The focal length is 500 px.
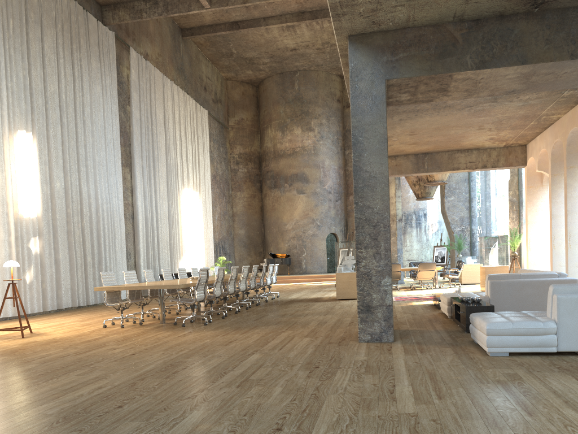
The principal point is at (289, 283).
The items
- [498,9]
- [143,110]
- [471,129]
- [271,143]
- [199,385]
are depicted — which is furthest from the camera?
[271,143]

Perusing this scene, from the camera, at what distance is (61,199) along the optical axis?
43.2 ft

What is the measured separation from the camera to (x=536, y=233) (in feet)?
42.9

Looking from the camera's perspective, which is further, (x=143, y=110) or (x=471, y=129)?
(x=143, y=110)

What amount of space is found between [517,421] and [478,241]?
5528 cm

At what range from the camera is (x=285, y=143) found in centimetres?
2772

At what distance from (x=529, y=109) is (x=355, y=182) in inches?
222

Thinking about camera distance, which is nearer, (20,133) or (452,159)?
(20,133)

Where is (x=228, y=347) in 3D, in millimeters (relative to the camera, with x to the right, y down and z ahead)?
(-771, 815, 6359)

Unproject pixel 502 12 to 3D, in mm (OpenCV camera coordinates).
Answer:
(2482, -3149, 5762)

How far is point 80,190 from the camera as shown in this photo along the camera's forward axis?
1400 centimetres

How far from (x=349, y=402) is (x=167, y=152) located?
58.7ft

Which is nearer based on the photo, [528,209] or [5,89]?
[5,89]

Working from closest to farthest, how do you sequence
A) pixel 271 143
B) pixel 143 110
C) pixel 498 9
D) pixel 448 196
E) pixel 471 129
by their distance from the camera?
1. pixel 498 9
2. pixel 471 129
3. pixel 143 110
4. pixel 448 196
5. pixel 271 143

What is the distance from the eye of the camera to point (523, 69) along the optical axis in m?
5.96

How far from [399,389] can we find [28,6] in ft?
43.5

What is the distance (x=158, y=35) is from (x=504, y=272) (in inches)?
625

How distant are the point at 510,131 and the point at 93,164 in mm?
11360

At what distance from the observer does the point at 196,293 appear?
28.7 feet

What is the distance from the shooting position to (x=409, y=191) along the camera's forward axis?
87.1ft

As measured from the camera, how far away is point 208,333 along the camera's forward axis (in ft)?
25.6

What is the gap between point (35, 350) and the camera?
6828 millimetres

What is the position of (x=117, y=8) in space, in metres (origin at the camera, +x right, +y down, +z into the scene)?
(-5.37, -8.62, 15.54)
